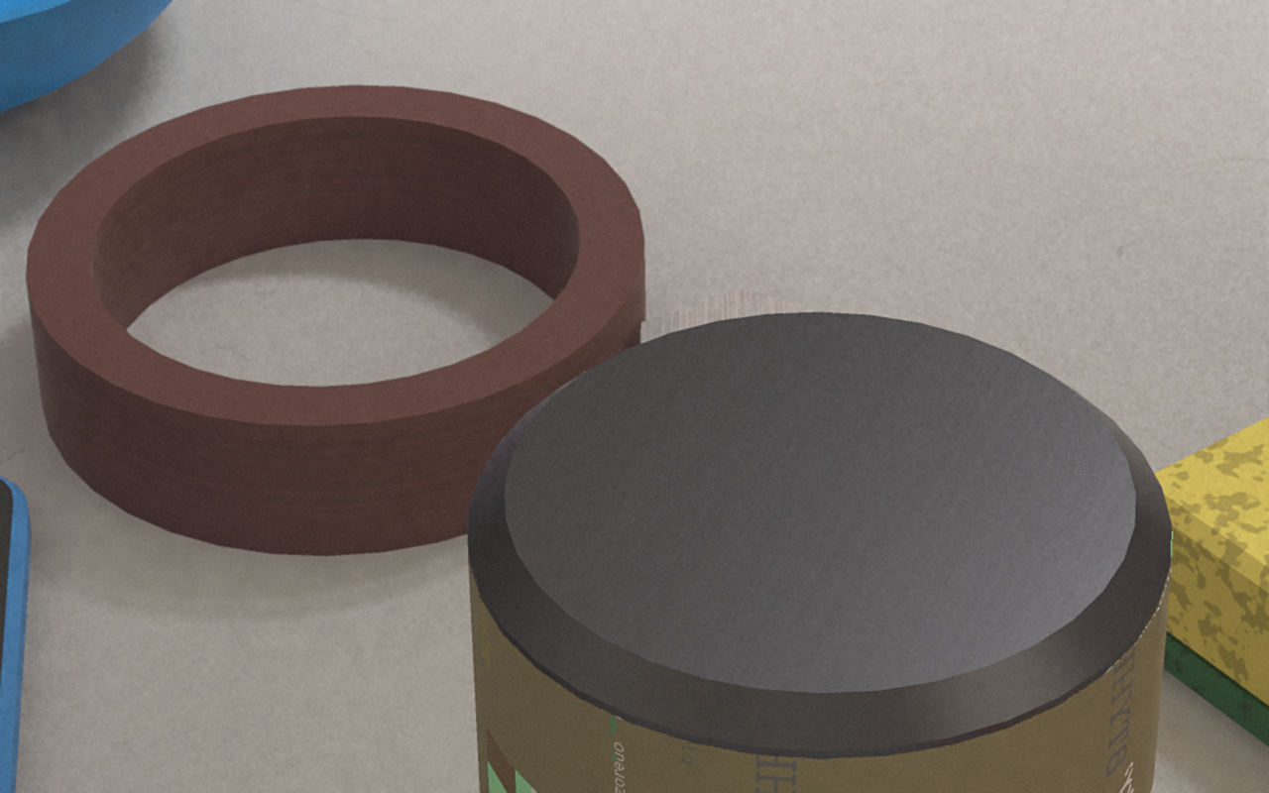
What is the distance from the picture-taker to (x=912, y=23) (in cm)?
70.1

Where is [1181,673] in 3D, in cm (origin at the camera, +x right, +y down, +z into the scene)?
(7.7, 3.9, 54.7)

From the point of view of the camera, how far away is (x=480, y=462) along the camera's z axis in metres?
0.573

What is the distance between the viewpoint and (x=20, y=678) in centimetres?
54.7

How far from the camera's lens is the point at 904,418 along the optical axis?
16.31 inches

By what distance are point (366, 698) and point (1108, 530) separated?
0.578 feet

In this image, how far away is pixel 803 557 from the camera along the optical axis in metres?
0.395

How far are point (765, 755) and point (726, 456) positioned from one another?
0.043 m

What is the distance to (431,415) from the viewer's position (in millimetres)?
564

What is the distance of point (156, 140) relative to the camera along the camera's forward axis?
62.6 centimetres

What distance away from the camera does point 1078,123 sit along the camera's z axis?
67.2cm

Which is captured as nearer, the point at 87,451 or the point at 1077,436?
the point at 1077,436

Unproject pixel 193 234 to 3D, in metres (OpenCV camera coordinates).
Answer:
(-0.072, -0.026, 0.632)

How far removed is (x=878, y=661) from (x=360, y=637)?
19.0cm

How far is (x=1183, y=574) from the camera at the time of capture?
0.537 meters

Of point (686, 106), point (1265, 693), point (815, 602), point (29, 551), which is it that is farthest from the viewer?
point (686, 106)

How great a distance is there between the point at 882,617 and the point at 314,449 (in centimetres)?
19.1

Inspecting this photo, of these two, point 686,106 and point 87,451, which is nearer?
point 87,451

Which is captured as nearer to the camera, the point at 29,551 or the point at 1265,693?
the point at 1265,693

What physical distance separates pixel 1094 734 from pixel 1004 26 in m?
0.325

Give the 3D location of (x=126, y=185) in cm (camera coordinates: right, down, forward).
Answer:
(-8.1, -3.4, 61.5)

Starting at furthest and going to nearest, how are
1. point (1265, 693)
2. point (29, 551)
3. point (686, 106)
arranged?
point (686, 106)
point (29, 551)
point (1265, 693)

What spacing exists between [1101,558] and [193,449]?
208 mm
